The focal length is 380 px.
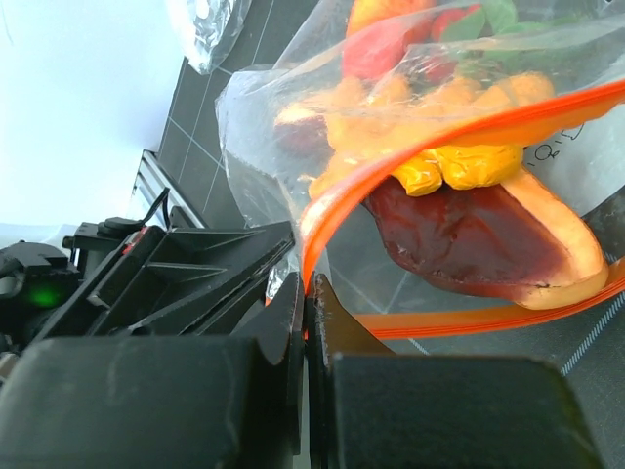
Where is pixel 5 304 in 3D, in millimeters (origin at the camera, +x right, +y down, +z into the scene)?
(-187, 43, 229)

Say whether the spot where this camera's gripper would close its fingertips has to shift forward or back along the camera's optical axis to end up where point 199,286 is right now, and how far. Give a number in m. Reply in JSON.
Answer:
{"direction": "forward", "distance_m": 0.031}

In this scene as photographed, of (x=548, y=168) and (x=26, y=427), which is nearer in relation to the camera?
(x=26, y=427)

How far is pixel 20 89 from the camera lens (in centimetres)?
56.0

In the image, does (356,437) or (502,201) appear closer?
(356,437)

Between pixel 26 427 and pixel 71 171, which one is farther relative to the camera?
pixel 71 171

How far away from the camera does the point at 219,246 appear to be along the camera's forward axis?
0.197 metres

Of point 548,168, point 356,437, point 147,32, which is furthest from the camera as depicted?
point 147,32

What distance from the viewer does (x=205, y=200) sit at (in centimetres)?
51.3

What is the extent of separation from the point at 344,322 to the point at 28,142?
2.312 feet

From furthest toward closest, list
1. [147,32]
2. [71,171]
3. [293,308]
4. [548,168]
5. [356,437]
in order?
1. [71,171]
2. [147,32]
3. [548,168]
4. [293,308]
5. [356,437]

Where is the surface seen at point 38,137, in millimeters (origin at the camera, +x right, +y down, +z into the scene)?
(-439, -154, 602)

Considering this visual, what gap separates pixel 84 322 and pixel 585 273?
0.719ft

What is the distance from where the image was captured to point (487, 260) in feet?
0.595

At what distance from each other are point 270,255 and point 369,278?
5.69 inches

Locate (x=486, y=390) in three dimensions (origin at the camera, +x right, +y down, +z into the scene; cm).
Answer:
(1.4, 1.3, 3.1)

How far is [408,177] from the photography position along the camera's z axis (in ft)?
0.625

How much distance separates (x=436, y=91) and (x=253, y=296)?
134 millimetres

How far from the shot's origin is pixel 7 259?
9.82 inches

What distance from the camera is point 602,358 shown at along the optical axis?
0.612 feet

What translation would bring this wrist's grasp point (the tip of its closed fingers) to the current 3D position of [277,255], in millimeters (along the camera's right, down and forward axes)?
(-13, -8, 22)

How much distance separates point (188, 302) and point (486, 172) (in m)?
0.145

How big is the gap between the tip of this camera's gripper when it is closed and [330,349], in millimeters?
75

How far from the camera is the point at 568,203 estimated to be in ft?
0.663

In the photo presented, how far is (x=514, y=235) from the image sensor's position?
0.574 ft

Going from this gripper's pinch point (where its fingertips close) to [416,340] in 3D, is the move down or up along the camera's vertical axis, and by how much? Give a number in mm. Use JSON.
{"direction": "down", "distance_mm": 55}

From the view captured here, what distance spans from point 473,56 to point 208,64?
0.389 metres
